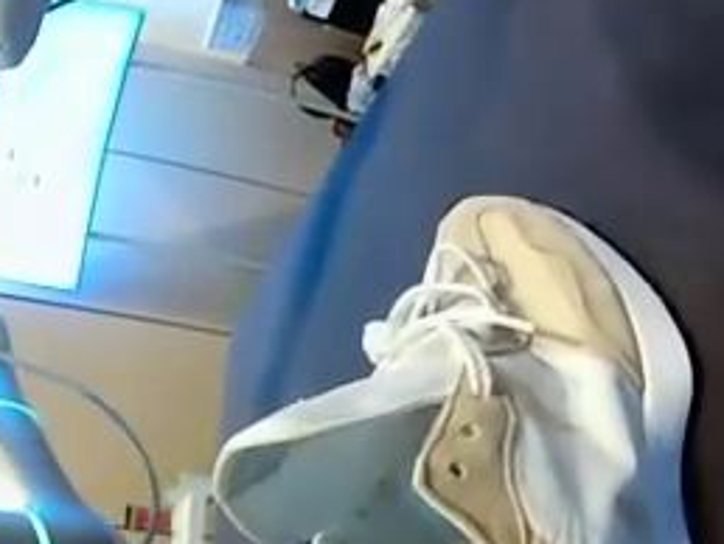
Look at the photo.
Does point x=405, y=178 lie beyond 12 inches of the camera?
yes
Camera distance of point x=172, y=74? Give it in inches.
108.9 inches
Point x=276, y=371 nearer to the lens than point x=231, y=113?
yes
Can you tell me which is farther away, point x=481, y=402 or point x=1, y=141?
point x=1, y=141
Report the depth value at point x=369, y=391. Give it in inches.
6.8 inches
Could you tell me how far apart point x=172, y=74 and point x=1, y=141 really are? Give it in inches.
45.9 inches
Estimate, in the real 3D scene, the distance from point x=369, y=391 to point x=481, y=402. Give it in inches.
1.3 inches
